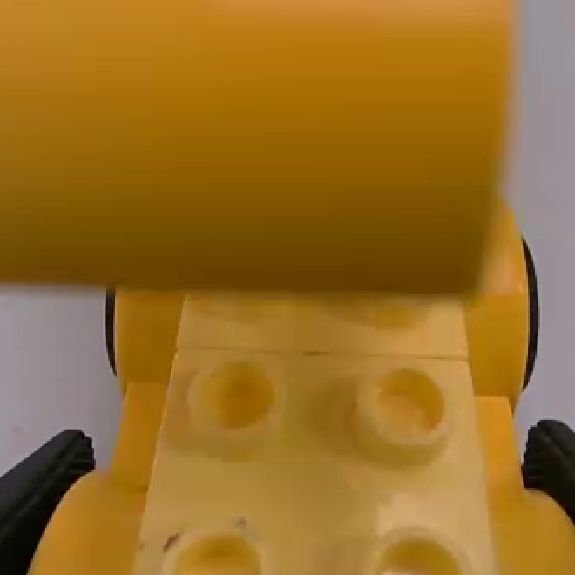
Measured sideways from the fingers, the position of the rounded orange-yellow block near (211, 107) is 0.6 cm left.
The camera depth at the rounded orange-yellow block near (211, 107) is 3.7 cm.
To be aimed dead at the rounded orange-yellow block near (211, 107), I should move in my camera view up.
